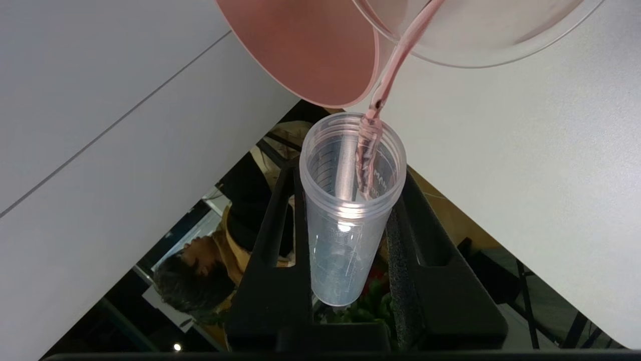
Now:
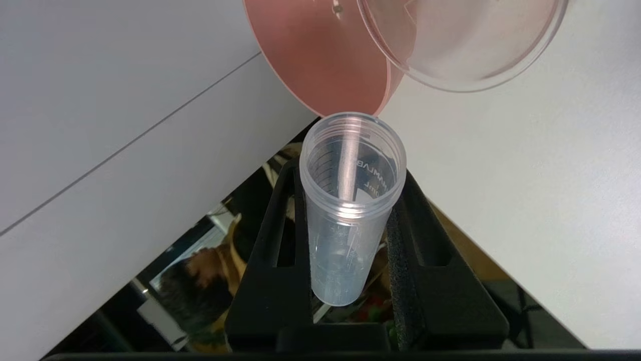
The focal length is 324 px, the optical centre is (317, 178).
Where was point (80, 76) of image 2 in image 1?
[28, 72]
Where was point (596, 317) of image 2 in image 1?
[603, 295]
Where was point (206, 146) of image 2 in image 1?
[189, 134]
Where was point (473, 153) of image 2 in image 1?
[475, 133]
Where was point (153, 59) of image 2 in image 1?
[114, 46]
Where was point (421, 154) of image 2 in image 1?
[418, 134]
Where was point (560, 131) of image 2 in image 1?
[573, 108]
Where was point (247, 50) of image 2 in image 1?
[222, 28]
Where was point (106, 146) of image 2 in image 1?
[76, 145]
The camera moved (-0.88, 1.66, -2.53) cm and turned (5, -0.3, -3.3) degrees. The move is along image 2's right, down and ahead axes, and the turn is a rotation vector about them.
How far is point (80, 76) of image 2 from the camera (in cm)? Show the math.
Match in image 1: (28, 72)
Lens distortion: small
Corrected for the turn = (28, 72) rotated by (-5, 0.3, 3.3) degrees = (44, 87)
Shift in x = 44 - 80 = -36 px
Pixels from centre = 44 - 317 = -273 px
Depth = (focal length * move right - pixels from centre * move ahead) / shift = (324 * (-0.88) - (-273) * (-2.53)) / (-36) = (-285.12 - 690.69) / (-36) = -975.81 / (-36) = 27.1 cm
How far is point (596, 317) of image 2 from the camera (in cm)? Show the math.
Match in image 1: (603, 295)
Lens distortion: small
Corrected for the turn = (603, 295) rotated by (-5, 0.3, 3.3) degrees = (609, 346)
Shift in y = 346 - 317 = 29 px
Pixels from centre = 346 - 178 = 168 px
Depth = (focal length * move down - pixels from centre * move ahead) / shift = (324 * 1.66 - 168 * (-2.53)) / 29 = (537.84 - (-425.04)) / 29 = 962.88 / 29 = 33.2 cm
